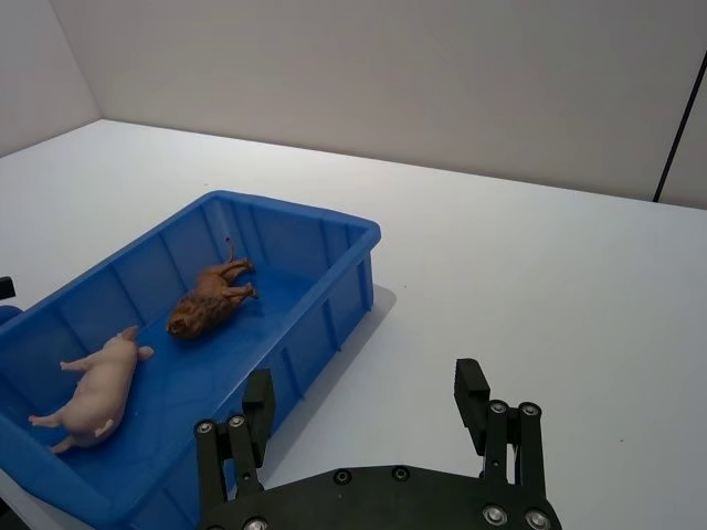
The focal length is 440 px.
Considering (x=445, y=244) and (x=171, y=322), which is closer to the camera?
(x=171, y=322)

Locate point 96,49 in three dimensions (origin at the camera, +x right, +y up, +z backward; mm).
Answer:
(-450, 383, -761)

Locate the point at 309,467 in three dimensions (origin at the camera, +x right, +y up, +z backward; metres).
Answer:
(-0.024, -0.119, -0.255)

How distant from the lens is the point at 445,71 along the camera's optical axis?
1.553ft

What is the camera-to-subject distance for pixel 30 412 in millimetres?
292

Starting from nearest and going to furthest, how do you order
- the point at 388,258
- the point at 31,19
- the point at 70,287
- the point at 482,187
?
the point at 70,287, the point at 388,258, the point at 482,187, the point at 31,19

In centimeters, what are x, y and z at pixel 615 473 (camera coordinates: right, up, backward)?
(14.3, -11.2, -23.3)

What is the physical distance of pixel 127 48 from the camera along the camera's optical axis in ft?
2.352

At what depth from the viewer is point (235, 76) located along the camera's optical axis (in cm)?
63.0

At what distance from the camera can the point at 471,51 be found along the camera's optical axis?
0.448 m

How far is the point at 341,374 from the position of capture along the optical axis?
305 millimetres

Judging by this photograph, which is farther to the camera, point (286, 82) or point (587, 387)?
point (286, 82)

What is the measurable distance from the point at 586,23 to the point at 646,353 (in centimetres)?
29.1

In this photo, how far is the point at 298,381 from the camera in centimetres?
27.8

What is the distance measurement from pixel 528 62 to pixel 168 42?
531mm

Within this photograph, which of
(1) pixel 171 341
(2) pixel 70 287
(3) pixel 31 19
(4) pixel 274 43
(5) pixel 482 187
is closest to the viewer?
(2) pixel 70 287

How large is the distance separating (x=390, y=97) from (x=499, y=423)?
0.460m

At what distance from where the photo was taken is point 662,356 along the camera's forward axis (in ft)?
0.942

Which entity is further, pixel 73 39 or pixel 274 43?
pixel 73 39

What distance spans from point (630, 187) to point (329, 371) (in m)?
0.362

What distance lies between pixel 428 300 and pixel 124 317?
0.790ft

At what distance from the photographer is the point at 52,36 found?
2.507 ft

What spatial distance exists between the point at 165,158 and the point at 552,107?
537mm
